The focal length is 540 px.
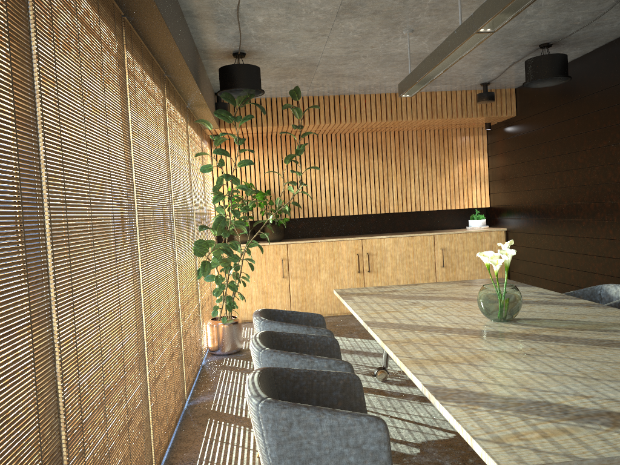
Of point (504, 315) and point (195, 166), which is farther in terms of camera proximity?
point (195, 166)

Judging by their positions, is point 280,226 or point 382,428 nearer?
point 382,428

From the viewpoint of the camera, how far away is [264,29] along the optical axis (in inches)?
201

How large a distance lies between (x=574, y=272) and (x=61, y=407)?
674 centimetres

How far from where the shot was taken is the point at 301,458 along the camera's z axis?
93.5 inches

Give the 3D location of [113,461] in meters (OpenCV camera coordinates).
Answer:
(-0.98, 1.15, 2.69)

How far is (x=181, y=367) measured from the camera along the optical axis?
489cm

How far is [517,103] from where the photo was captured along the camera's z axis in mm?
8397

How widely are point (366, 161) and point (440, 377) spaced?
23.4 ft

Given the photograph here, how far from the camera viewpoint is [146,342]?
3.55 metres

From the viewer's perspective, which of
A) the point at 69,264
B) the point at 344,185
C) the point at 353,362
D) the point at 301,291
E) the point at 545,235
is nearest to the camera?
the point at 69,264

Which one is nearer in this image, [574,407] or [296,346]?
[574,407]

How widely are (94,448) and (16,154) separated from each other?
4.53ft

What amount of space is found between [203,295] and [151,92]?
3211 millimetres

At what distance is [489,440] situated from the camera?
6.08 ft

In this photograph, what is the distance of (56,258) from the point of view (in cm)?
211

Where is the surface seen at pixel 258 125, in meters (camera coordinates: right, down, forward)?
(-0.78, -1.61, 8.11)

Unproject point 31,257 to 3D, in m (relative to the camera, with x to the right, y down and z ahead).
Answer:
(-0.98, 0.09, 1.89)

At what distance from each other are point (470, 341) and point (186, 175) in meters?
3.84

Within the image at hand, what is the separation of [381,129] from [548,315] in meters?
5.89

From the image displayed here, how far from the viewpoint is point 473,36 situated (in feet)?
12.1

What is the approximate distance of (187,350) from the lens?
17.3ft

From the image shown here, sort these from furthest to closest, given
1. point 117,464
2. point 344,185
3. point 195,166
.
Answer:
point 344,185 > point 195,166 > point 117,464
